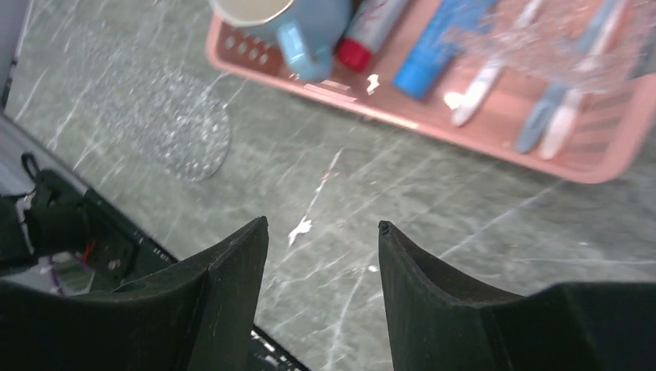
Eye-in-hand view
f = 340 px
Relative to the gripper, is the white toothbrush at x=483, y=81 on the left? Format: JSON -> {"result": false}
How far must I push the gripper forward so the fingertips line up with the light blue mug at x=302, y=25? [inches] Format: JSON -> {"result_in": 5.9}
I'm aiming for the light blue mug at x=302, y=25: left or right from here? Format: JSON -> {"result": "left"}
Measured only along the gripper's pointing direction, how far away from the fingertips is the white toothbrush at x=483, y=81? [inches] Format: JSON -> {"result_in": 6.0}
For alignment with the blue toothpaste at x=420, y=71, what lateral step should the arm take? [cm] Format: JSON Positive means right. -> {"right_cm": 7.4}
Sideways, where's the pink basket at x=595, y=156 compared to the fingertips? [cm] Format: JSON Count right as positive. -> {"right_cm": 15.8}
